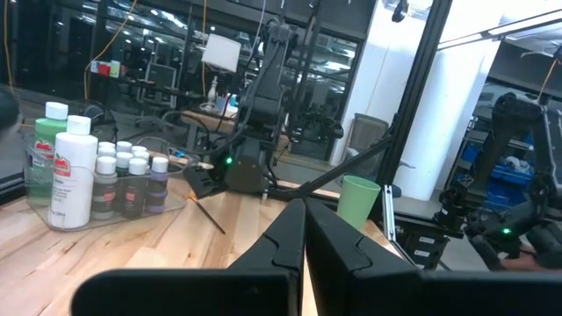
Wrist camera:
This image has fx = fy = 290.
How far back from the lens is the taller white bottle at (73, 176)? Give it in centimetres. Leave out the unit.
39.7
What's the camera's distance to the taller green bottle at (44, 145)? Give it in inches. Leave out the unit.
16.8
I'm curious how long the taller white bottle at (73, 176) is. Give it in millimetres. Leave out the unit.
165
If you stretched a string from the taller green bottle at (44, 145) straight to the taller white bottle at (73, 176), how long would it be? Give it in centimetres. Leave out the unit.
8.6
